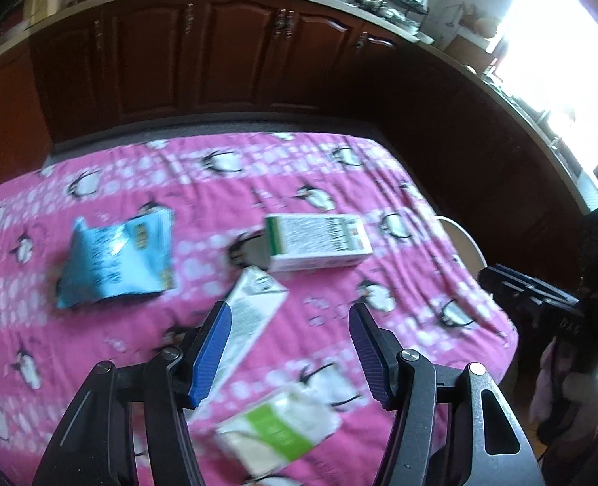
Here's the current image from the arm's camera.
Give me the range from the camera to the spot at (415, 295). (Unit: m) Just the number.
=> 0.266
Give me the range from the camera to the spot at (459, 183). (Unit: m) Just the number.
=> 1.079
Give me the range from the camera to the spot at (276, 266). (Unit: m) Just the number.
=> 0.223
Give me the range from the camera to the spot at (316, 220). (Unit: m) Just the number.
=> 0.248
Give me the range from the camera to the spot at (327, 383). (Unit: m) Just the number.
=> 0.189
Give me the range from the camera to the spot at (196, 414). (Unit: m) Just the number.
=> 0.147
